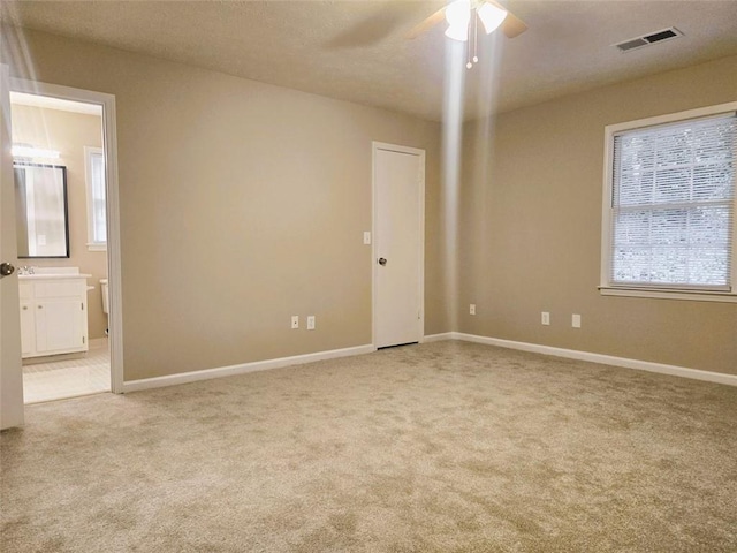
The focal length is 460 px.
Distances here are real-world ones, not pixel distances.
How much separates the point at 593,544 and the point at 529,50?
3080 millimetres

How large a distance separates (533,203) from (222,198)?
3.04 m

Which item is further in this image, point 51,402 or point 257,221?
point 257,221

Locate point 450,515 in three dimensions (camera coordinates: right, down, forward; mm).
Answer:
(316, 918, 1775)

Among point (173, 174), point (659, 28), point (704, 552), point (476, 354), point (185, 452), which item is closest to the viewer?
point (704, 552)

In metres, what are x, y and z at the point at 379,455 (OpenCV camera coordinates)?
(0.05, 0.89, 2.30)

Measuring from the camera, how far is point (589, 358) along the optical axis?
4.29m

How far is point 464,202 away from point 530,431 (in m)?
3.26

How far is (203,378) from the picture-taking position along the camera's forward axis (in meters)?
3.71

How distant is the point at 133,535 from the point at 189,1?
2695 mm

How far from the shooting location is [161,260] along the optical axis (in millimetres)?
3506

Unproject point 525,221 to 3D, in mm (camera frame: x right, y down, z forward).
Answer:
(1636, -569, 4812)

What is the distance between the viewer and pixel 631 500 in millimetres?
1888

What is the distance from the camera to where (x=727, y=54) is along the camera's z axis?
3.39 metres

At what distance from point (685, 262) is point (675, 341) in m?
0.65

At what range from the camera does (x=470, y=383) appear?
3576 mm

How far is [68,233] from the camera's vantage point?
5074mm

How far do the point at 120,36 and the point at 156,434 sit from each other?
257 cm

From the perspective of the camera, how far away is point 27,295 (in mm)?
4332

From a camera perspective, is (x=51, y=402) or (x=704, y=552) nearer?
(x=704, y=552)

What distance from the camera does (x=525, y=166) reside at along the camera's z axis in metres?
4.79

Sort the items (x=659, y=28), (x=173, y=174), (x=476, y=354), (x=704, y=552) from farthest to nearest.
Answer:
(x=476, y=354) → (x=173, y=174) → (x=659, y=28) → (x=704, y=552)
